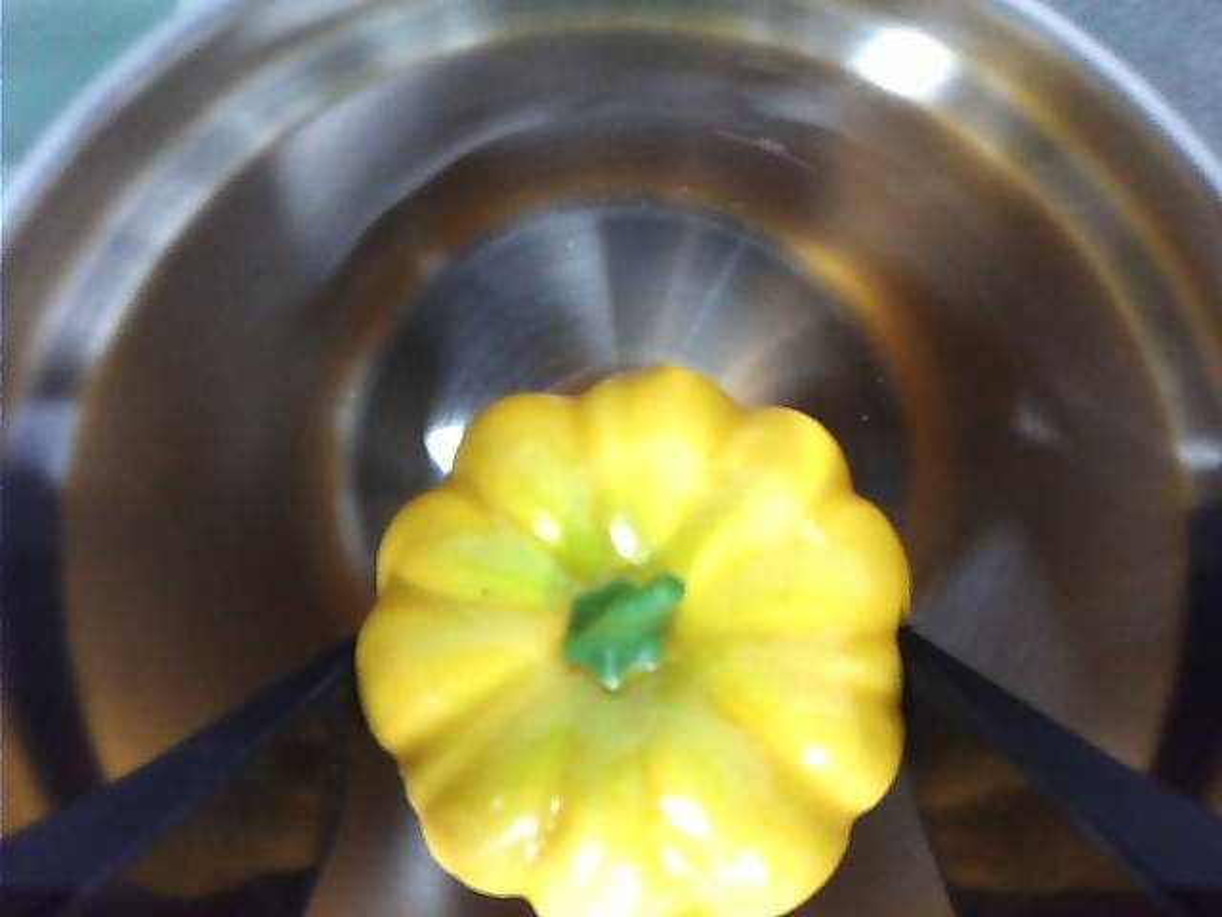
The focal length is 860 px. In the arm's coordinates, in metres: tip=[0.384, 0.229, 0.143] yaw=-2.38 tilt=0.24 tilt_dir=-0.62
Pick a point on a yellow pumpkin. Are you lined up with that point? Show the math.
Yellow pumpkin: at (631, 652)
Spot straight below the gripper: (633, 662)
Gap right in the image ≈ 0.000 m
Gap up in the image ≈ 0.011 m
Image right, in the arm's axes = (cos(yaw), sin(yaw)) = (cos(-2.38), sin(-2.38)) = (-0.724, -0.690)
Image up, in the arm's axes = (-sin(yaw), cos(yaw)) = (0.690, -0.724)
Move = gap right × image right + gap up × image up = 0.000 × (-0.724, -0.690) + 0.011 × (0.690, -0.724) = (0.008, -0.008) m
New position = tip + move = (0.384, 0.229) + (0.008, -0.008) = (0.392, 0.221) m
Distance to move = √(0.008² + (-0.008)²) = 0.011 m
Lined up (within 0.02 m)? 0.011 < 0.02, so yes
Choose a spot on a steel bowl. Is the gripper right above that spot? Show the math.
Steel bowl: at (231, 381)
Spot straight below the gripper: (633, 662)
Gap right in the image ≈ -0.067 m
Gap up in the image ≈ 0.038 m
Image right, in the arm's axes = (cos(yaw), sin(yaw)) = (cos(-2.38), sin(-2.38)) = (-0.724, -0.690)
Image up, in the arm's axes = (-sin(yaw), cos(yaw)) = (0.690, -0.724)
Move = gap right × image right + gap up × image up = -0.067 × (-0.724, -0.690) + 0.038 × (0.690, -0.724) = (0.075, 0.019) m
New position = tip + move = (0.384, 0.229) + (0.075, 0.019) = (0.459, 0.248) m
Distance to move = √(0.075² + 0.019²) = 0.077 m
Lined up (within 0.02 m)? 0.077 ≥ 0.02, so no
